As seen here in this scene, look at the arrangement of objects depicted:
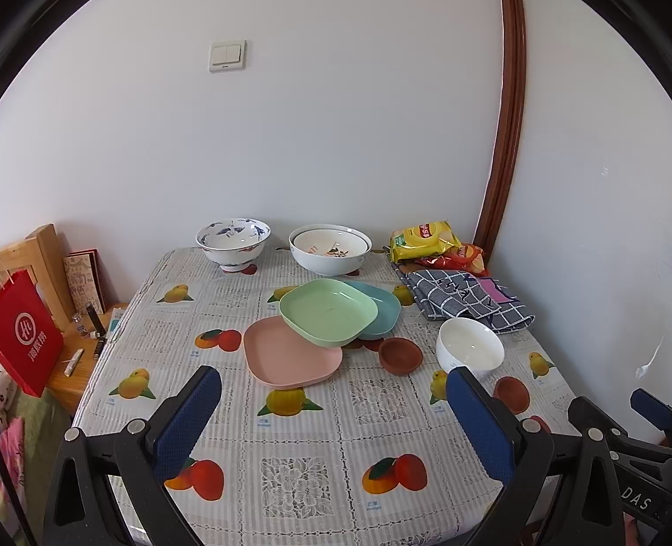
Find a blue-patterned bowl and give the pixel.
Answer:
(233, 244)

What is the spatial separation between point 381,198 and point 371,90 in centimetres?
30.4

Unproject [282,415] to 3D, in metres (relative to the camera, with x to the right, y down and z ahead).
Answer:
(-0.071, 0.186, 0.313)

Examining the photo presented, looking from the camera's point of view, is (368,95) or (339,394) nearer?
(339,394)

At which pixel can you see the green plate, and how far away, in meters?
(328,309), 0.461 meters

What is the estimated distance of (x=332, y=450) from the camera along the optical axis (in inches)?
10.87

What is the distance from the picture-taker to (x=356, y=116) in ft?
1.986

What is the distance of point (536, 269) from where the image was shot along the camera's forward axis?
2.002 feet

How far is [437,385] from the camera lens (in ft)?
1.235

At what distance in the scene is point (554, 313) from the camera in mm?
535

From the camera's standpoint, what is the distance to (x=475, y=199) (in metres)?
0.770

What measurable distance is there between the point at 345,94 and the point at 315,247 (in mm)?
411

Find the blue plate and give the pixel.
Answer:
(381, 314)

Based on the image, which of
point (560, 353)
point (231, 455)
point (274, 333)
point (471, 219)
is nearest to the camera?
point (231, 455)

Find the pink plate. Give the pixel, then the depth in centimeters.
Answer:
[286, 360], 39.1 centimeters

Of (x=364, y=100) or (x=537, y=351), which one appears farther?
(x=364, y=100)

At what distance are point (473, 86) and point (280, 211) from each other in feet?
2.246

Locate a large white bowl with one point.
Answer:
[330, 255]

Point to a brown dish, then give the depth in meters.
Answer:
(400, 356), 0.408 meters

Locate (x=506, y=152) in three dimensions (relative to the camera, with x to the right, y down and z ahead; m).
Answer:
(0.526, -0.386, 0.656)

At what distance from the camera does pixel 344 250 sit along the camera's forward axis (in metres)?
0.699

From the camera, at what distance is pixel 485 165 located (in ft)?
2.345

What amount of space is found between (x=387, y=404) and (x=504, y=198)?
0.730 metres
